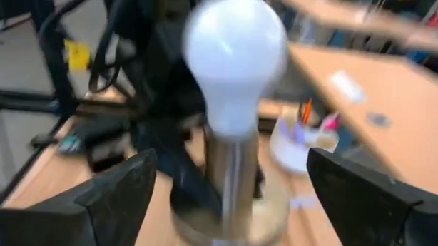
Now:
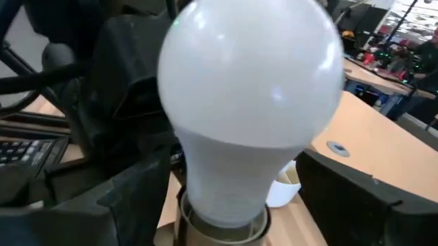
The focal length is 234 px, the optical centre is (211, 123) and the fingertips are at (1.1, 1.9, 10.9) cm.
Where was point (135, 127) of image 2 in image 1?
[178, 88]
